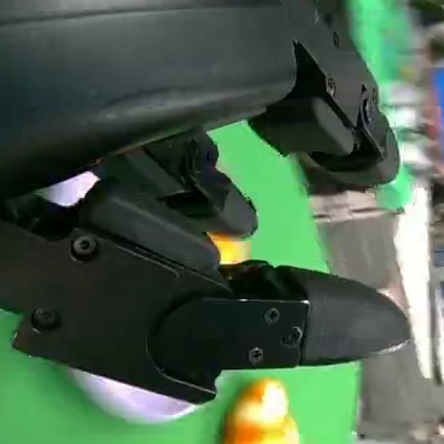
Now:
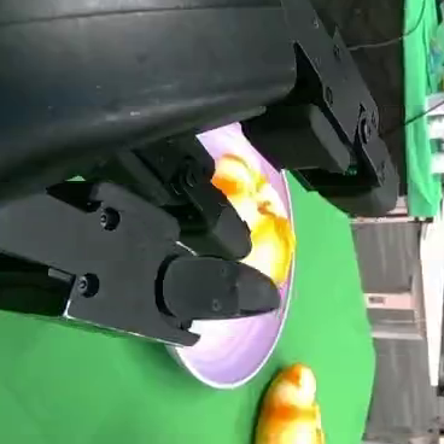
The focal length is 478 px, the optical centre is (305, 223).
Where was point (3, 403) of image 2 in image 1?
out of view
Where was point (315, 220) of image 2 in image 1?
[273, 223]
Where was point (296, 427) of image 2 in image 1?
out of view
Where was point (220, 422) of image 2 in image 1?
out of view
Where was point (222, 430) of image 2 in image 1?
out of view
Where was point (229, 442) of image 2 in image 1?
out of view
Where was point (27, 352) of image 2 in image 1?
out of view
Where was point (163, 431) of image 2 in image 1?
out of view
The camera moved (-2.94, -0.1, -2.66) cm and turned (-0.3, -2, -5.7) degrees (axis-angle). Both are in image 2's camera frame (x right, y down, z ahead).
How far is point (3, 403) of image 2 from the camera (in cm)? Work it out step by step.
Match in image 1: out of view, so can't triangulate
Depth ≈ 19.1 cm
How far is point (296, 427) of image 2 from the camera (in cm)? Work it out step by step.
Match in image 1: out of view, so can't triangulate
Depth ≈ 39.5 cm
